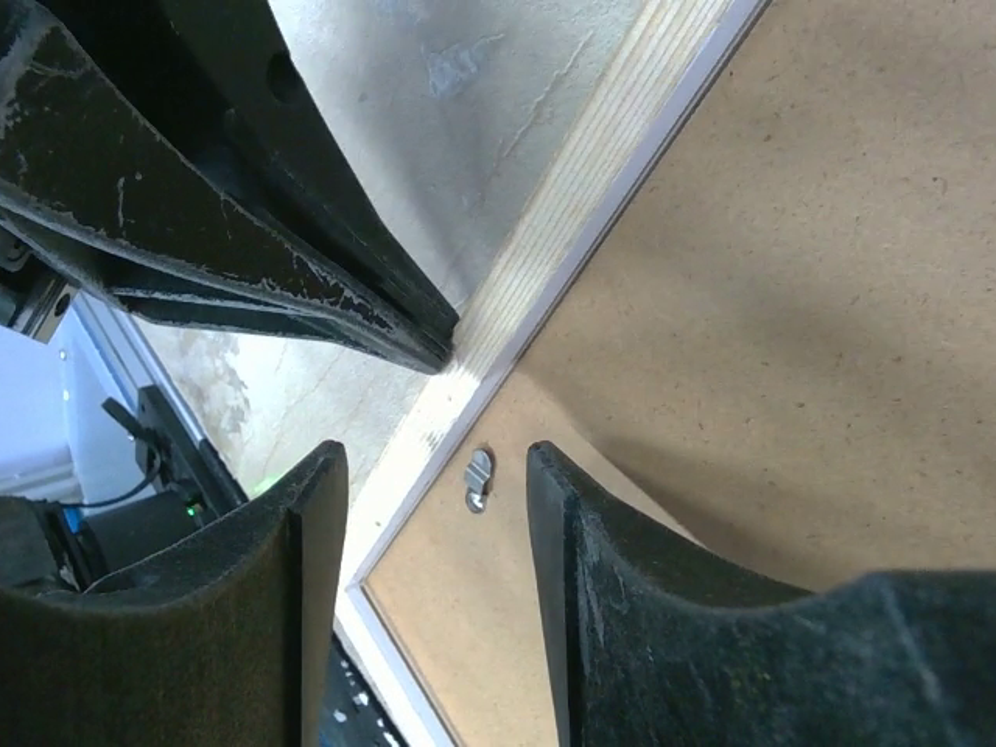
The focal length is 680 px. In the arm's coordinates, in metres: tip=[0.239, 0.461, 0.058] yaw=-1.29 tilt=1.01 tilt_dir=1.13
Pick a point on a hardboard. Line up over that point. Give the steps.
Hardboard: pixel (808, 354)
Going straight down, the gripper lands at: (534, 421)
Error right in the image ~ 0.062 m
Error up in the image ~ 0.030 m
Image right, in the arm's axes = (cos(yaw), sin(yaw)) = (cos(-1.29), sin(-1.29)) = (0.277, -0.961)
Image up, in the arm's axes = (-sin(yaw), cos(yaw)) = (0.961, 0.277)
Move = error right * image right + error up * image up = 0.062 * (0.277, -0.961) + 0.030 * (0.961, 0.277) = (0.046, -0.051) m
Target = tip + move = (0.239, 0.461) + (0.046, -0.051) = (0.285, 0.410) m
Distance to move = sqrt(0.046**2 + (-0.051)**2) = 0.069 m
Lined up to begin with (within 0.02 m)? 0.069 >= 0.02, so no
